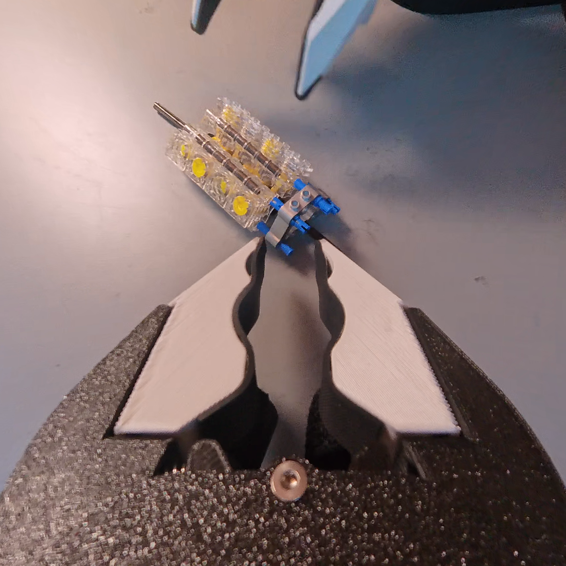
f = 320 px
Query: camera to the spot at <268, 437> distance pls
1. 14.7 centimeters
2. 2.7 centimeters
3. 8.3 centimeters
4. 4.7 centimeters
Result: 1. 14.7 centimeters
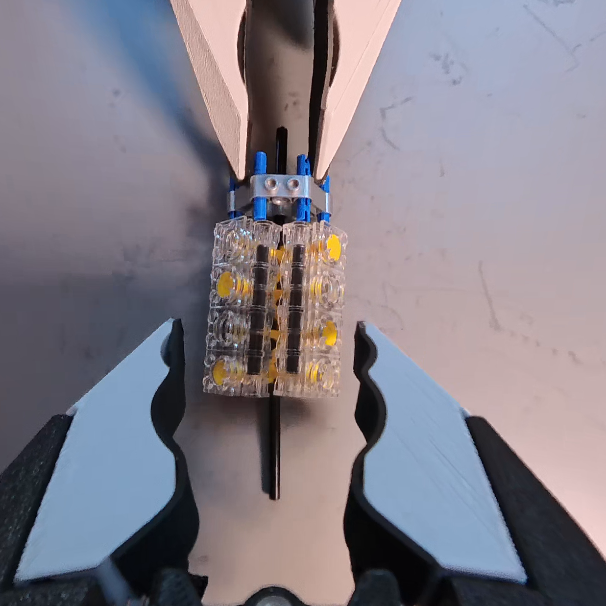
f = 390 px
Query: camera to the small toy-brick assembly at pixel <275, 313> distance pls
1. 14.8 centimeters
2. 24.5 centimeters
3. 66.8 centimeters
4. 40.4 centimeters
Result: 1. 14.8 centimeters
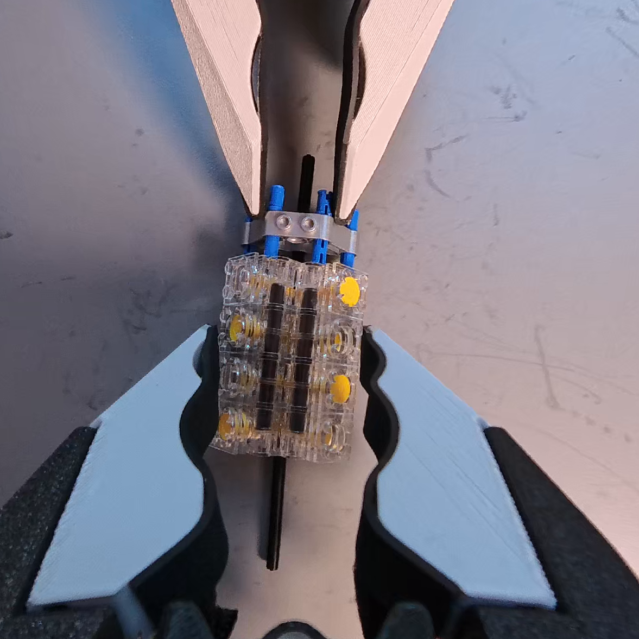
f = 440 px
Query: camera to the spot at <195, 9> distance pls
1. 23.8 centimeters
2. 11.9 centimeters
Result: 2. 11.9 centimeters
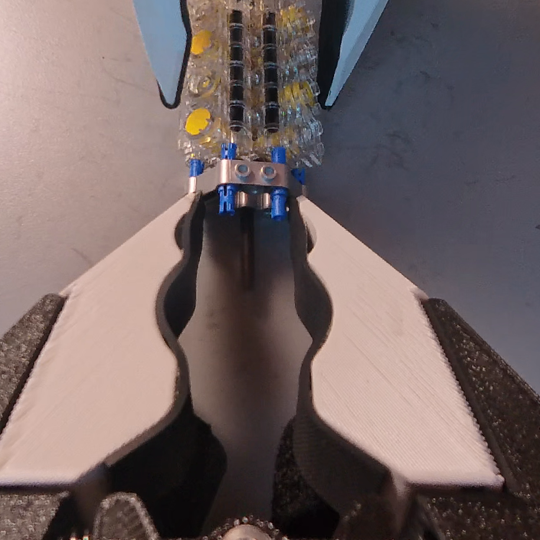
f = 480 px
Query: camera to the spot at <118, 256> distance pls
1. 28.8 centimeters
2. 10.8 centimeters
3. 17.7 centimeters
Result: 2. 10.8 centimeters
